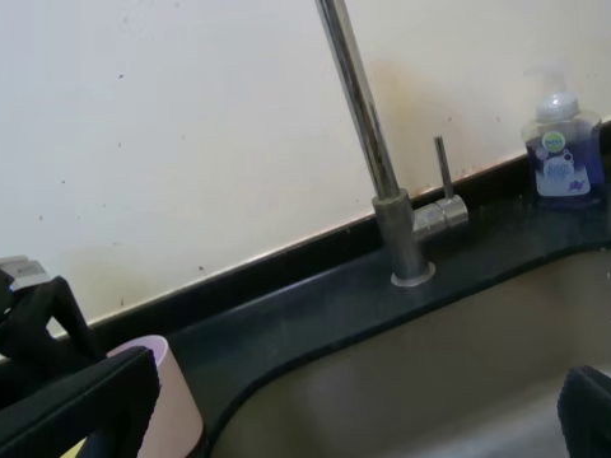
If you slide a sheet of paper up over the printed photo from its bottom edge, which of the faucet or the soap bottle near (561,134) gets hidden first?
Options: the soap bottle | the faucet
=> the faucet
If a box is put right beside the faucet on its left-hand side in the picture, is it horizontally closer to the soap bottle near (561,134) than the faucet is?
Options: no | yes
=> no
The soap bottle near (561,134) should sit in the middle of the final image. Trimming is not allowed, only adding canvas: which side, right or left?
Options: left | right
=> right
